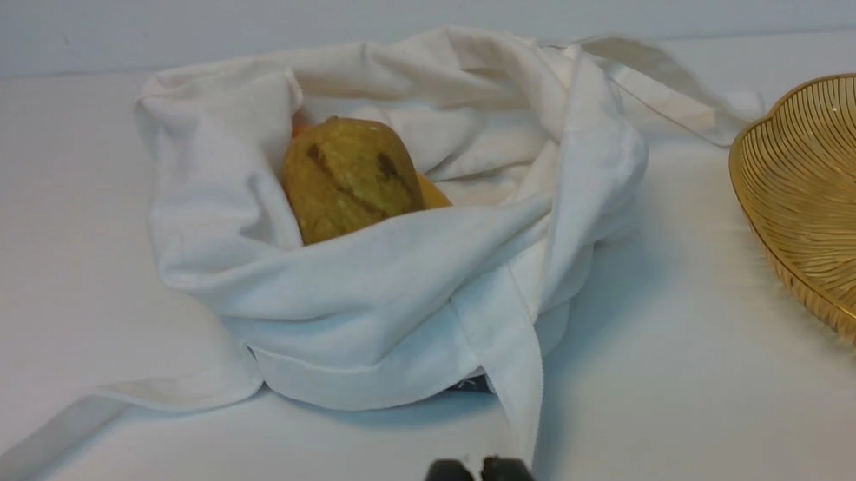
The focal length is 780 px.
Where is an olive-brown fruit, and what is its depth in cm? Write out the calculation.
Position in the image: (347, 177)
Edges: (285, 193), (408, 153)
Apparent size = sqrt((408 - 285)^2 + (193 - 153)^2) = 129 px
Physical size: about 4.3 cm
Distance = focal length * physical size / apparent size = 780 * 4.3 / 129 = 26.0 cm
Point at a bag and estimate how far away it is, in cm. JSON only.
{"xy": [386, 304], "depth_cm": 24.9}
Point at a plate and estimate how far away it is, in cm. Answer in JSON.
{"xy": [821, 174], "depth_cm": 39.6}
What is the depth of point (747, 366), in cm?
32.1
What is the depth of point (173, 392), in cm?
33.1
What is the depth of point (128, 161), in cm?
47.6
